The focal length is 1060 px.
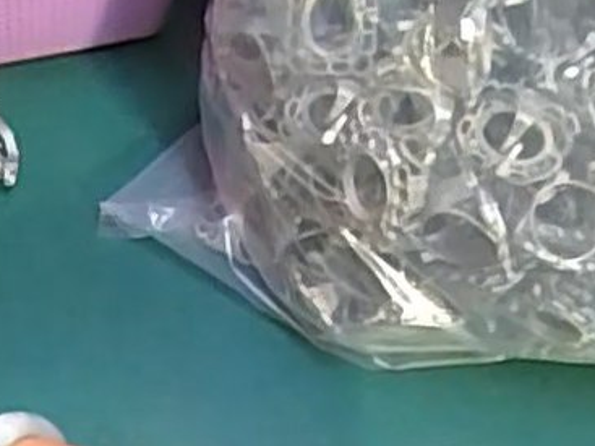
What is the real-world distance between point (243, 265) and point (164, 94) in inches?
3.44

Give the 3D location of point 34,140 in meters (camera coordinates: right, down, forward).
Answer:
(-0.100, -0.032, 0.398)

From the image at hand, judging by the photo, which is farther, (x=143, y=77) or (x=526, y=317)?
(x=143, y=77)

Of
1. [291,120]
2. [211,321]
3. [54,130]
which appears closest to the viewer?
[291,120]

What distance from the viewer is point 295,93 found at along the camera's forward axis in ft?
1.03

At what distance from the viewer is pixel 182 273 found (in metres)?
0.37

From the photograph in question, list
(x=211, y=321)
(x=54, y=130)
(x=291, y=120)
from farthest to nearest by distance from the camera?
(x=54, y=130) → (x=211, y=321) → (x=291, y=120)

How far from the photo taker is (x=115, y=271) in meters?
0.37

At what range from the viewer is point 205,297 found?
0.36 m

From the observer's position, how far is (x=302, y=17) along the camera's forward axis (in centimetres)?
30.5

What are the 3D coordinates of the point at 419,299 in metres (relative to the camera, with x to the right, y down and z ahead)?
(0.036, 0.023, 0.323)

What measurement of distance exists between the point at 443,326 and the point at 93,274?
12.3 cm

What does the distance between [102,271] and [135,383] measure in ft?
0.15

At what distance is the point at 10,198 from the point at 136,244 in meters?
0.05

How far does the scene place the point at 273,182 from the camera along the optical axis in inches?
13.01

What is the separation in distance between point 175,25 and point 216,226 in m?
0.10

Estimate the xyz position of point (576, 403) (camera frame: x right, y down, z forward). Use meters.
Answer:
(0.091, 0.059, 0.353)

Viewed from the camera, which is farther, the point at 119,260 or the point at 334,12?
the point at 119,260

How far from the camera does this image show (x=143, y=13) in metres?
0.42

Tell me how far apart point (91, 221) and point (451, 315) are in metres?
0.14

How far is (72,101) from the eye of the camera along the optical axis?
41.3cm

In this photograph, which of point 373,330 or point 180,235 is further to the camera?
point 180,235

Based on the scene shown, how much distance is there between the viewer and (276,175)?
1.073 ft
